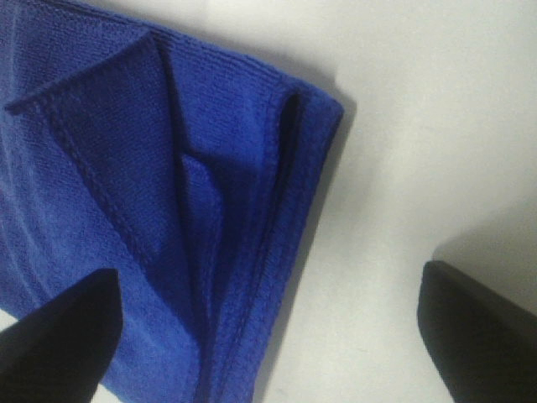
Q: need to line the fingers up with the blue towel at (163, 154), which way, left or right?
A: My answer: left.
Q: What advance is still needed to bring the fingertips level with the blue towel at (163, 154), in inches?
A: 1.6 in more.
